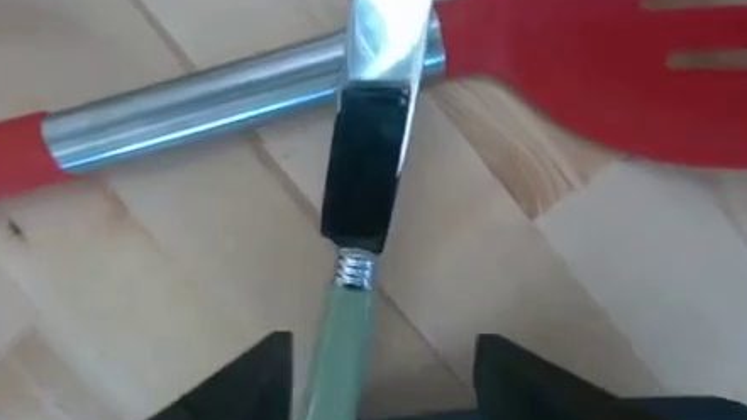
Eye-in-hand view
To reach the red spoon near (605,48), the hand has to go right.
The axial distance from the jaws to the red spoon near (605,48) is 0.043 meters.
